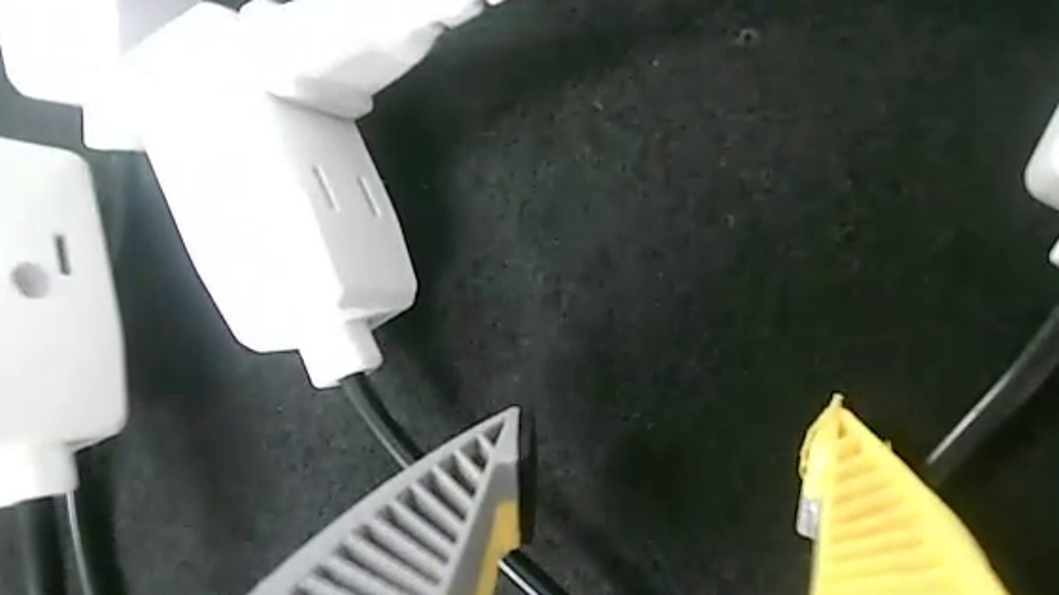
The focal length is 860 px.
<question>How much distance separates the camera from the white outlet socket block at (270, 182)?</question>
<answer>~4.9 inches</answer>
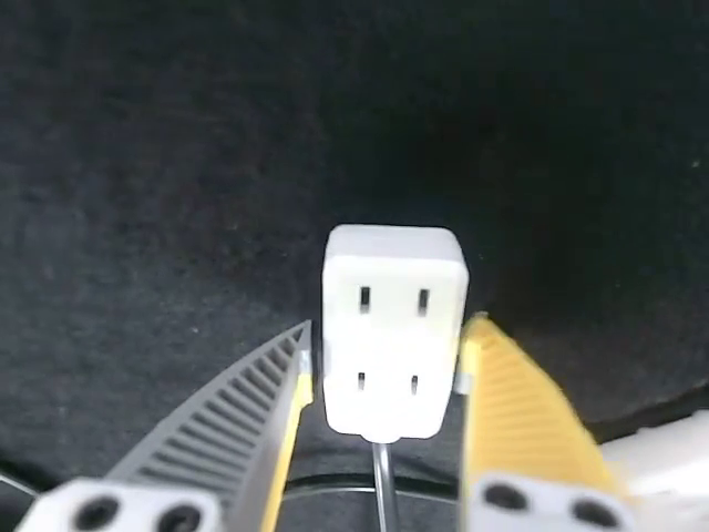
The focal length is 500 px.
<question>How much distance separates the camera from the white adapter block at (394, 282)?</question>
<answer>~4.0 inches</answer>
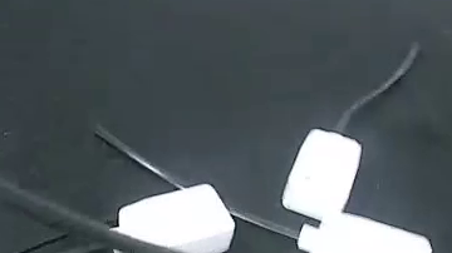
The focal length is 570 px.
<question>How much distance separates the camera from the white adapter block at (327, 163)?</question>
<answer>~11.6 inches</answer>
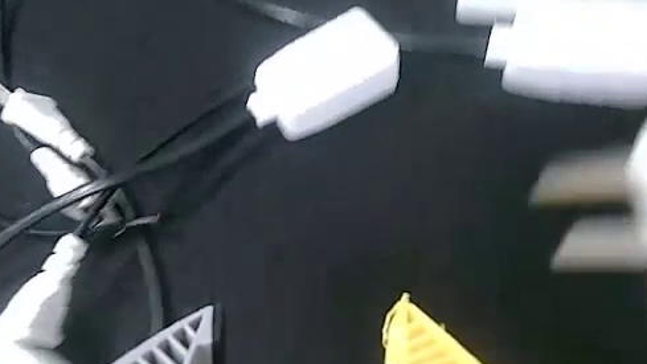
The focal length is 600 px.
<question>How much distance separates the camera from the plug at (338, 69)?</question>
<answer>~8.8 inches</answer>
